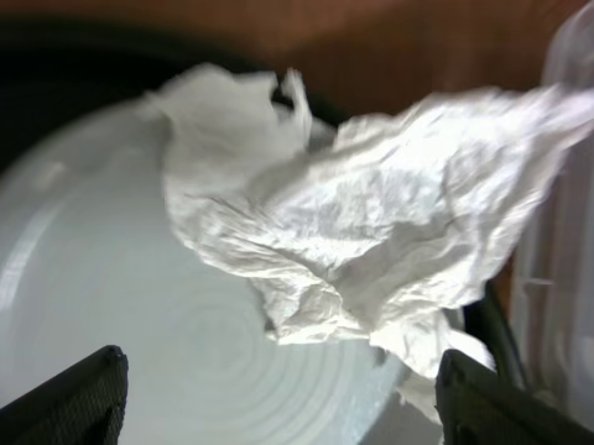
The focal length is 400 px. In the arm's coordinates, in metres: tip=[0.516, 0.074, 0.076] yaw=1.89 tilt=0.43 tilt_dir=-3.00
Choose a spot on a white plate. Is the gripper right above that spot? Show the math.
White plate: at (76, 278)
Where the gripper would land: (266, 305)
Gap right in the picture ~ -0.078 m
Gap up in the picture ~ 0.011 m
Picture right, in the arm's axes = (cos(yaw), sin(yaw)) = (cos(1.89), sin(1.89)) = (-0.314, 0.949)
Picture up, in the arm's axes = (-sin(yaw), cos(yaw)) = (-0.949, -0.314)
Move = gap right * picture right + gap up * picture up = -0.078 * (-0.314, 0.949) + 0.011 * (-0.949, -0.314) = (0.014, -0.077) m
Target = tip + move = (0.516, 0.074) + (0.014, -0.077) = (0.530, -0.003) m
Length of the move = sqrt(0.014**2 + (-0.077)**2) = 0.078 m
Lined up (within 0.02 m)? 0.078 >= 0.02, so no
